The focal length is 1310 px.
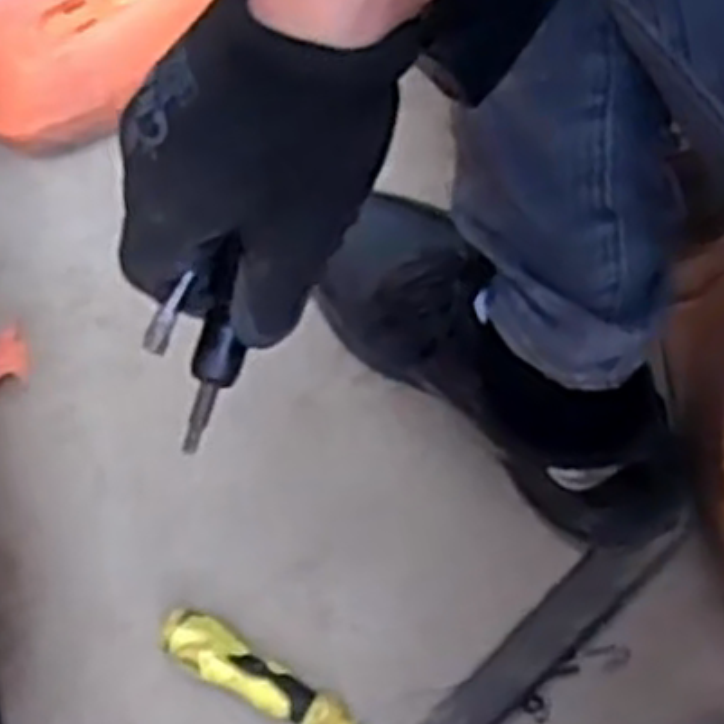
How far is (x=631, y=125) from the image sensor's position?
1.802 feet

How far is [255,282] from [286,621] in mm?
390

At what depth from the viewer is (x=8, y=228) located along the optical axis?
81.8 cm

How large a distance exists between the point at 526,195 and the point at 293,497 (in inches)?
11.17

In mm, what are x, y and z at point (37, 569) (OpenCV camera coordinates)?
(-192, 122, 772)

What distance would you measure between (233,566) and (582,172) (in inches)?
13.40

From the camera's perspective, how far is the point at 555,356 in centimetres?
64.1

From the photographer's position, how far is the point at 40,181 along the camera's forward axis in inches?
32.78

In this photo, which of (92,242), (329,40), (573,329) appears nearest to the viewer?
(329,40)

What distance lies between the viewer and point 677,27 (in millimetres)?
464

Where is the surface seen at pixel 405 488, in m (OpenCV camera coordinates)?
(0.026, 0.076, 0.789)

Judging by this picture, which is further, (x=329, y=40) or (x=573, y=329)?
(x=573, y=329)

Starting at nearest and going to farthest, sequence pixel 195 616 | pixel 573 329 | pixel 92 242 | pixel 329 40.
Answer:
pixel 329 40 < pixel 573 329 < pixel 195 616 < pixel 92 242

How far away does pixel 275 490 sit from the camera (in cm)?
78.7

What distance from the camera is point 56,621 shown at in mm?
763

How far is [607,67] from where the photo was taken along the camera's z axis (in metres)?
0.520

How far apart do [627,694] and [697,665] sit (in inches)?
1.70

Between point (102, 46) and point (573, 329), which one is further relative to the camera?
point (102, 46)

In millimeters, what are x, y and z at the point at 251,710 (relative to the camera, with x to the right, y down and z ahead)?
(-63, 198, 749)

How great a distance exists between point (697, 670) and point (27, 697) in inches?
15.12

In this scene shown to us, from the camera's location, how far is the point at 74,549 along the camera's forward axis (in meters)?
0.775

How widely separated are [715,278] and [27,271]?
41.4 centimetres

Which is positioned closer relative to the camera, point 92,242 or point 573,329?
point 573,329
